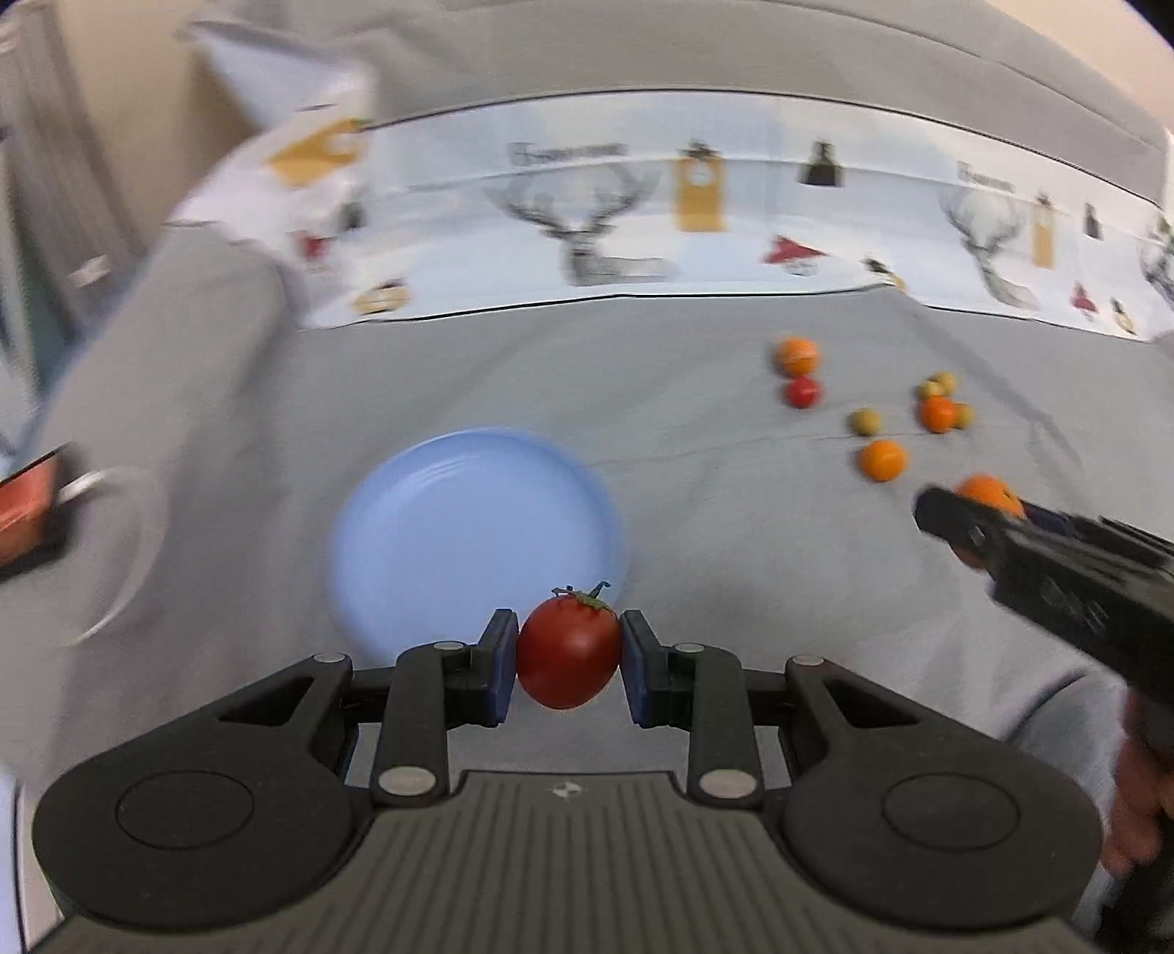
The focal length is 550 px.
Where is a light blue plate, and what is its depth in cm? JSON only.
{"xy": [470, 525], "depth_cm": 38.9}
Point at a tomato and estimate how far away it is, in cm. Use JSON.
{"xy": [569, 643], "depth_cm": 13.2}
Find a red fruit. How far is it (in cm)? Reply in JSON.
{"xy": [800, 392], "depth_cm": 44.8}
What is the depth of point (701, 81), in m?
0.482
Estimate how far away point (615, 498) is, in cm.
40.9
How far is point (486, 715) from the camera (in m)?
0.100
